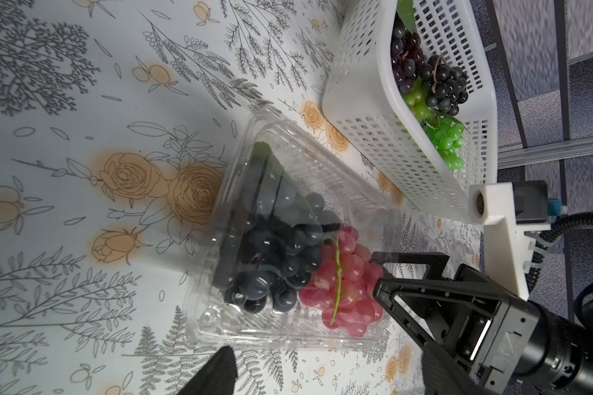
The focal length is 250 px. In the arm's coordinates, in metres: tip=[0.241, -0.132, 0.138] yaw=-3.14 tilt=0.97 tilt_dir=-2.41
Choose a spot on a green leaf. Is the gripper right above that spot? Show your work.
Green leaf: at (408, 19)
Spot straight below the gripper: (325, 355)
Error right in the image ≈ 0.191 m
Error up in the image ≈ 0.286 m
Image right, in the arm's axes = (cos(yaw), sin(yaw)) = (cos(-3.14), sin(-3.14)) = (-1.000, -0.002)
Image up, in the arm's axes = (-sin(yaw), cos(yaw)) = (0.002, -1.000)
Move = error right · image right + error up · image up = 0.191 · (-1.000, -0.002) + 0.286 · (0.002, -1.000) = (-0.190, -0.286) m
Goal = tip + move = (0.241, -0.132) + (-0.190, -0.286) = (0.051, -0.418) m
Distance to move = √((-0.190)² + (-0.286)²) = 0.343 m
Lined up (within 0.02 m)? 0.343 ≥ 0.02, so no
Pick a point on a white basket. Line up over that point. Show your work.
White basket: at (365, 109)
Spot straight below the gripper: (325, 355)
Error right in the image ≈ 0.105 m
Error up in the image ≈ 0.150 m
Image right, in the arm's axes = (cos(yaw), sin(yaw)) = (cos(-3.14), sin(-3.14)) = (-1.000, -0.002)
Image up, in the arm's axes = (-sin(yaw), cos(yaw)) = (0.002, -1.000)
Move = error right · image right + error up · image up = 0.105 · (-1.000, -0.002) + 0.150 · (0.002, -1.000) = (-0.105, -0.150) m
Goal = tip + move = (0.241, -0.132) + (-0.105, -0.150) = (0.136, -0.282) m
Distance to move = √((-0.105)² + (-0.150)²) = 0.183 m
Lined up before moving (within 0.02 m)? 0.183 ≥ 0.02, so no
